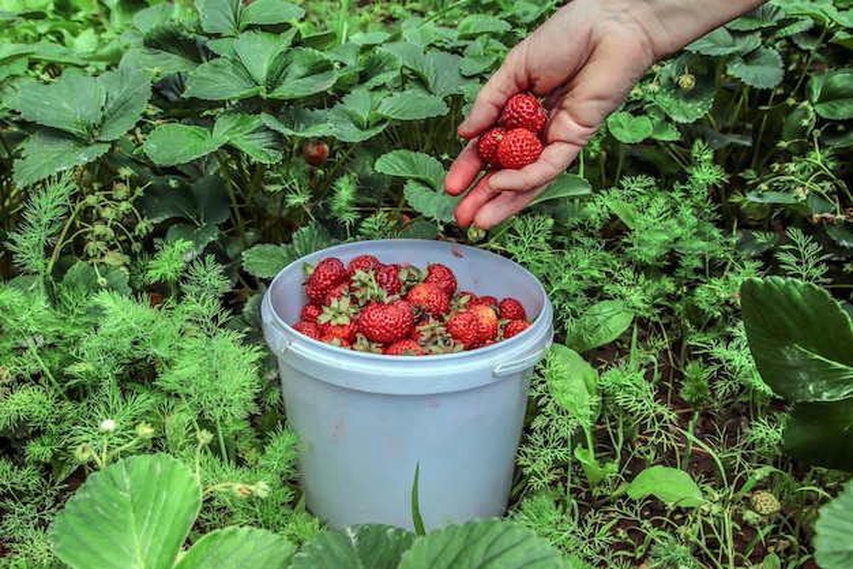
Is the red ripe strawberry near <386, 321> more than 10mm wide, edge to edge? Return a boolean.
=> true
Quick check: width of the white plastic bucket?
=> 228mm
what's the real distance the white plastic bucket near <409, 400> to the red ripe strawberry near <386, 321>
=> 68mm
